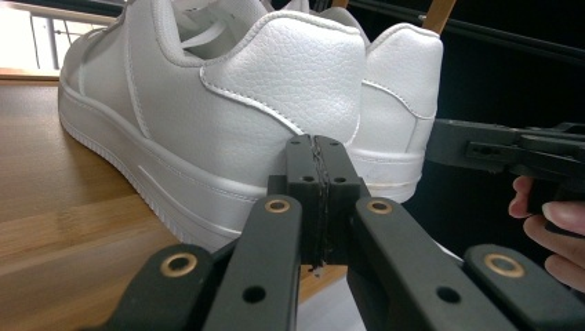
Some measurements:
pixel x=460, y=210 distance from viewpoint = 0.991 meters
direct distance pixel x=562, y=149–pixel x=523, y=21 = 1.021 meters
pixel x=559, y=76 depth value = 0.842 meters
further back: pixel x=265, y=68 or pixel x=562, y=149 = pixel x=562, y=149
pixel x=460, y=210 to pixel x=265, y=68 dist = 1.071 meters
